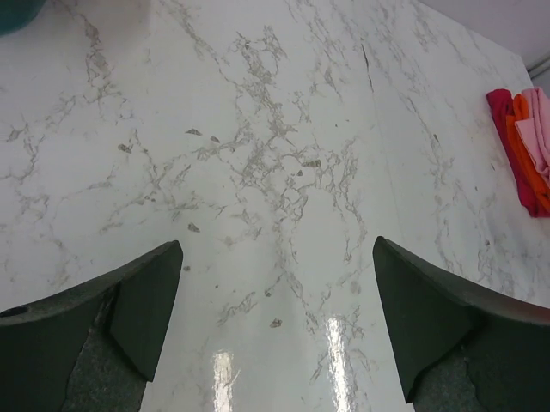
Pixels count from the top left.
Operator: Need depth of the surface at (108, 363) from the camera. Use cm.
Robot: Approximately 8.7 cm.
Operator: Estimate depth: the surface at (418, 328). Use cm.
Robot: Approximately 10.3 cm.
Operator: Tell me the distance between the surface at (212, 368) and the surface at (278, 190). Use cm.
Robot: Approximately 16.4 cm.
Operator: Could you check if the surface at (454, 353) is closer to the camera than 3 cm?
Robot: No.
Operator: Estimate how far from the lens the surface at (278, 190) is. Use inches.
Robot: Approximately 12.9 in.
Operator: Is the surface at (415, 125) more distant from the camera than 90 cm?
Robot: No.
